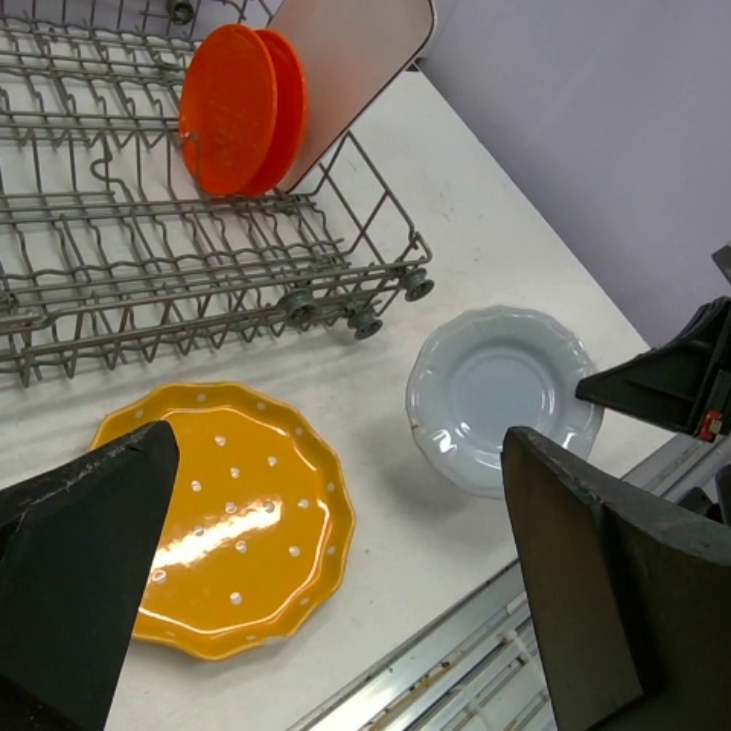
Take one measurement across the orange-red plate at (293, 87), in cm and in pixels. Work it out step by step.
Real size ≈ 12.9 cm
Opposite edges: (269, 189), (286, 39)
Size in the image = √((286 − 269)² + (189 − 39)²) = 151 px
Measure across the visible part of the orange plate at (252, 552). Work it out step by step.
Real size ≈ 18.8 cm
Opposite edges: (201, 384), (258, 643)
Size in the image = √((258 − 201)² + (643 − 384)²) = 265 px
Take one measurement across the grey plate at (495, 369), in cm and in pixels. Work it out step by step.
Real size ≈ 14.5 cm
Opposite edges: (415, 437), (587, 355)
Size in the image = √((587 − 415)² + (437 − 355)²) = 191 px
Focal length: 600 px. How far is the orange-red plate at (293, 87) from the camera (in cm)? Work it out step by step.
Distance from the camera = focal length × real size ÷ size in the image = 600 × 12.9 ÷ 151 = 51.3 cm
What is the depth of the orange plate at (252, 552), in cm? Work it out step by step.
Distance from the camera = focal length × real size ÷ size in the image = 600 × 18.8 ÷ 265 = 42.6 cm
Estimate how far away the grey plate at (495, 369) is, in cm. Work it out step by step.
Distance from the camera = focal length × real size ÷ size in the image = 600 × 14.5 ÷ 191 = 45.5 cm
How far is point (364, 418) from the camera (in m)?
0.531
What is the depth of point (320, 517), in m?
0.450
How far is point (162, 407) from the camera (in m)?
0.438
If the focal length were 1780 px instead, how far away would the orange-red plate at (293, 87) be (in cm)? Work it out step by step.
Distance from the camera = focal length × real size ÷ size in the image = 1780 × 12.9 ÷ 151 = 152.1 cm
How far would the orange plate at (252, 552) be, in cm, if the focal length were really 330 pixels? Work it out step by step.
Distance from the camera = focal length × real size ÷ size in the image = 330 × 18.8 ÷ 265 = 23.4 cm
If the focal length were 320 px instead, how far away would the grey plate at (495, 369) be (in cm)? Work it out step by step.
Distance from the camera = focal length × real size ÷ size in the image = 320 × 14.5 ÷ 191 = 24.3 cm
